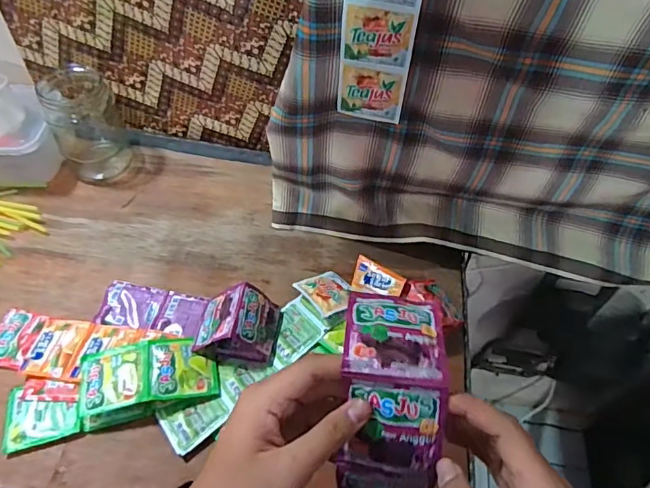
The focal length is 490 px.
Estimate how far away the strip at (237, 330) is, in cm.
60.7
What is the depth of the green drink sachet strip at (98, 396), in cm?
56.6
